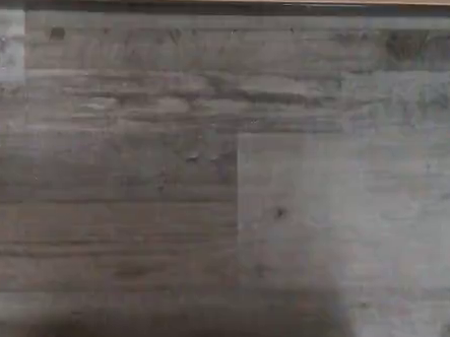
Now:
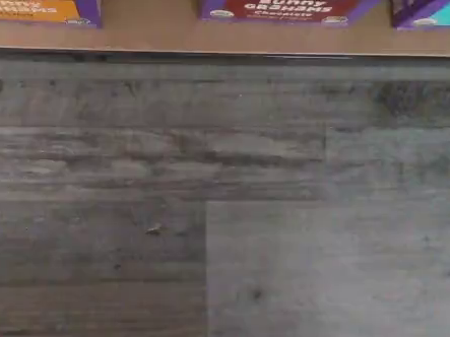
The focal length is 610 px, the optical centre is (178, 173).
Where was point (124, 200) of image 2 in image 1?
[167, 132]
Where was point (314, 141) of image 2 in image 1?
[330, 82]
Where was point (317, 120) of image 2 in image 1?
[333, 63]
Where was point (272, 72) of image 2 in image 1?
[294, 22]
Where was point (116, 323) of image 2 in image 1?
[160, 235]
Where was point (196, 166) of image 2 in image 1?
[228, 103]
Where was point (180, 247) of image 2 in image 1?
[214, 172]
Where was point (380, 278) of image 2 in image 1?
[386, 200]
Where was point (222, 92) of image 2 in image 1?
[251, 39]
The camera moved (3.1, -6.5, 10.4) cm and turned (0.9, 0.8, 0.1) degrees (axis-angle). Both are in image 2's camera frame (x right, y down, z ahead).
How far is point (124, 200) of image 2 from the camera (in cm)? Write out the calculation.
In image 1: (167, 132)
Lens distortion: small
Without the rotation = (167, 132) rotated by (-0.9, -0.8, -0.1) degrees = (158, 142)
Shift in y = 142 − 200 = -58 px
Pixels from centre = 142 − 173 = -31 px
Depth = (focal length × move down − pixels from centre × move ahead) / shift = (610 × (-6.5) − (-31) × 10.4) / (-58) = (-3965 − (-322.4)) / (-58) = -3642.6 / (-58) = 62.8 cm
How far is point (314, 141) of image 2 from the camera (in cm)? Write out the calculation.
In image 1: (330, 82)
Lens distortion: small
Without the rotation = (330, 82) rotated by (-0.9, -0.8, -0.1) degrees = (321, 92)
Shift in y = 92 − 141 = -49 px
Pixels from centre = 92 − 173 = -81 px
Depth = (focal length × move down − pixels from centre × move ahead) / shift = (610 × (-6.5) − (-81) × 10.4) / (-49) = (-3965 − (-842.4)) / (-49) = -3122.6 / (-49) = 63.7 cm
